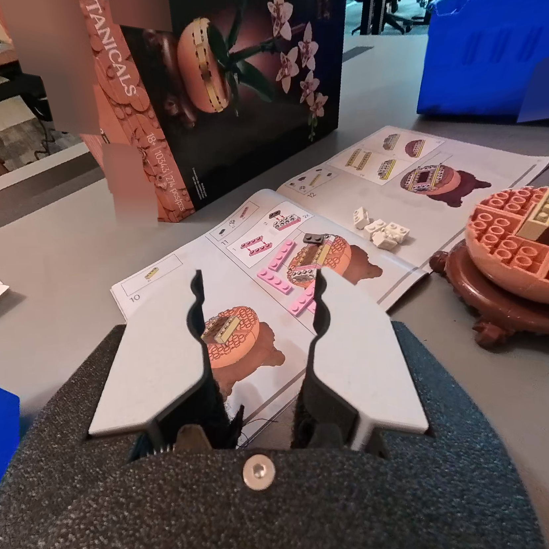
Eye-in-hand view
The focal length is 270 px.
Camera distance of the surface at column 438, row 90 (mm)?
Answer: 338 millimetres
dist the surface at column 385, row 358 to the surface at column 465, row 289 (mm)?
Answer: 119 millimetres
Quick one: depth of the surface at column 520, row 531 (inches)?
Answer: 1.8 inches
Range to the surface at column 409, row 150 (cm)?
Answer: 32.4 centimetres
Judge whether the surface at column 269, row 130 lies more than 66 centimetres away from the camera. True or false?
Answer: False
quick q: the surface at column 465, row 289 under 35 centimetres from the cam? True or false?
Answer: True
